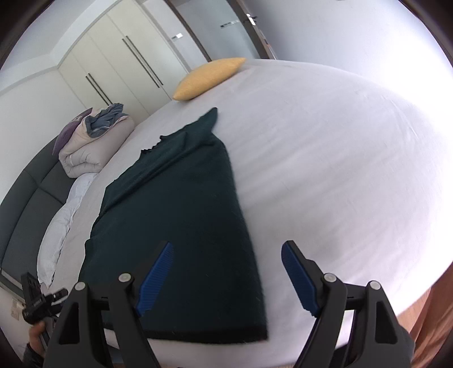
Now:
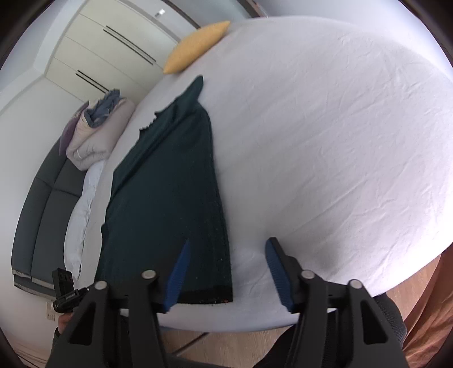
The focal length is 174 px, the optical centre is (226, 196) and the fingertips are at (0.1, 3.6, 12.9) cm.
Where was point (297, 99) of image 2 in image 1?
[322, 148]
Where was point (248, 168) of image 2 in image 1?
[277, 209]
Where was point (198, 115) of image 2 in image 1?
[215, 148]
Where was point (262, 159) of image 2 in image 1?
[292, 202]
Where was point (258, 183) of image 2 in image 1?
[289, 225]
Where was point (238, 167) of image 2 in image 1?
[265, 207]
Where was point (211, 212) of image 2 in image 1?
[235, 250]
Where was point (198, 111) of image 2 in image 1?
[217, 144]
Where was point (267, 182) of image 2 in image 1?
[299, 224]
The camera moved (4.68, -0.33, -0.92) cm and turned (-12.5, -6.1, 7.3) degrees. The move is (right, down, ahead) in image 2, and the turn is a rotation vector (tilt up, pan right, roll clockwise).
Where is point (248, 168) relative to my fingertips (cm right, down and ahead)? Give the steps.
Same point in image 1: (277, 209)
Lens distortion: small
Corrected for the turn = (277, 209) rotated by (12.5, 6.1, -7.3) degrees = (297, 162)
Parallax in x = 297 − 248 = 49 px
Pixels from centre = 297 − 226 = 71 px
Depth = (focal length × move right − pixels from centre × move ahead) / parallax = (174 × 4.68 − 71 × (-0.92)) / 49 = (814.32 − (-65.32)) / 49 = 879.64 / 49 = 18.0 cm
Right of the camera = (x − centre x) × depth / focal length = (248 − 226) × 18.0 / 174 = 2.3 cm
Down from the camera = (y − centre y) × depth / focal length = (168 − 196) × 18.0 / 174 = -2.9 cm
From the fingertips = (right, down, depth) − fingertips = (2.3, -2.9, 18.0) − (0.1, 3.6, 12.9) = (2.2, -6.5, 5.1) cm
If I closed now, would that point be between the fingertips? no
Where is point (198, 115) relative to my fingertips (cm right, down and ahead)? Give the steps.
Same point in image 1: (215, 148)
Lens distortion: too large to triangulate
Estimated depth ≈ 28.4 cm
Right of the camera ≈ -5.1 cm
Down from the camera ≈ -14.4 cm
From the fingertips = (right, down, depth) − fingertips = (-5.1, -14.4, 28.4) − (0.1, 3.6, 12.9) = (-5.2, -18.0, 15.5) cm
If I closed now, would that point be between the fingertips? no
